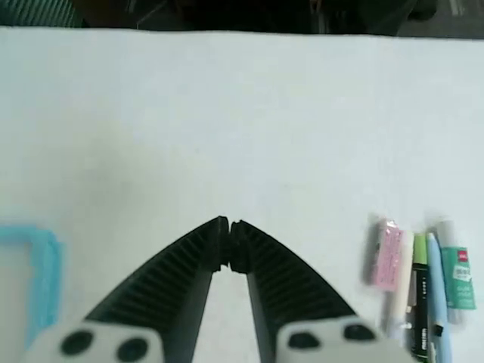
Q: Not the length, the width: how wide is the pink eraser in inches?
A: ~0.8 inches.
Q: What's the depth of the pink eraser in this frame in inches?
A: ~11.6 inches.
Q: Length of the pink eraser in inches?
A: ~2.4 inches.
